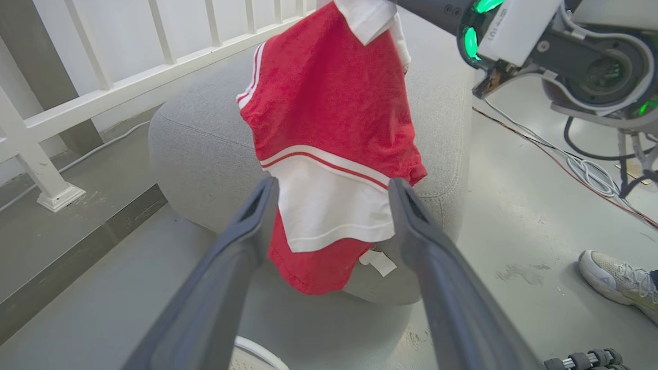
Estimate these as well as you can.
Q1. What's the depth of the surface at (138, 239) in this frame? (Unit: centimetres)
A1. 62.0 centimetres

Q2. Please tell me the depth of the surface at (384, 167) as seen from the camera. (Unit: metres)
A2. 0.244 metres

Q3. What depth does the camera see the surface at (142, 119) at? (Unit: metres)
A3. 0.850 metres

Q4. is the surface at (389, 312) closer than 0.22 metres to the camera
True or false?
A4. false

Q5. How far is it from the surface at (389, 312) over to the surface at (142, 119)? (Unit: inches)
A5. 35.3 inches

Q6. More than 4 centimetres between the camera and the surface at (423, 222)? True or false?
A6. true

